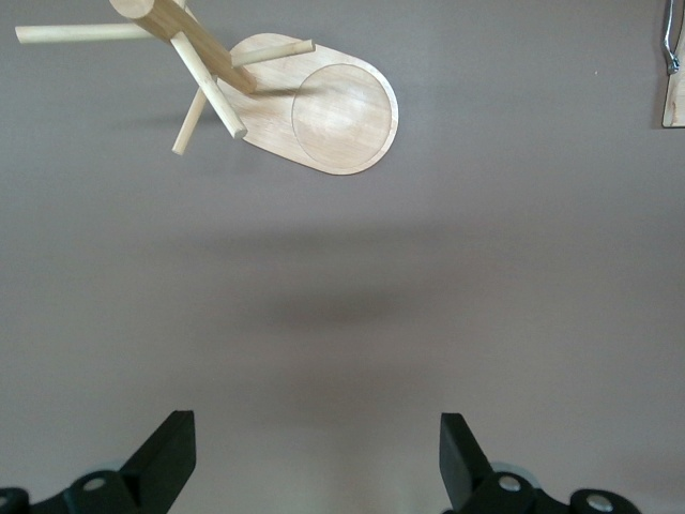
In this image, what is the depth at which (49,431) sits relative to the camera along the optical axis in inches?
23.50

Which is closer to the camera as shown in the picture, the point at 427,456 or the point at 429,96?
the point at 429,96

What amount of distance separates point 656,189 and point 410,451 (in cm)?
49.5

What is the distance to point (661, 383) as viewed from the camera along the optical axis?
60.5 cm

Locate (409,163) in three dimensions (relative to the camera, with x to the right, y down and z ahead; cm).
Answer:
(7.9, -12.2, 51.6)

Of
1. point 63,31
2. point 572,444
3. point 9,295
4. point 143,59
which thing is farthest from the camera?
point 572,444

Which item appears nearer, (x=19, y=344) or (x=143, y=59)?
(x=143, y=59)

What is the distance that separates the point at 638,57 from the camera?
0.49 meters

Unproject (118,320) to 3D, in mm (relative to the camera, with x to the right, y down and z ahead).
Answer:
(-308, 80, 557)

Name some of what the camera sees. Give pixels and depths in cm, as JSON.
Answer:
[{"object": "rack", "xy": [336, 119], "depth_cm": 49.8}]

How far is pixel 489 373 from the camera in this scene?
1.943ft

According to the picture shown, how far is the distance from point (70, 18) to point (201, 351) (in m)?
0.43

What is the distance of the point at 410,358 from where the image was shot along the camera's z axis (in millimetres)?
583

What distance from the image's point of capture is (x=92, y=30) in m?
0.23

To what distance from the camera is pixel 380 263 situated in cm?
54.8

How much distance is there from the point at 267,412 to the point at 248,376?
0.207 feet

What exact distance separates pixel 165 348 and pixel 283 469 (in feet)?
0.83

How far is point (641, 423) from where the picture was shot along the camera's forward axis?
621 mm
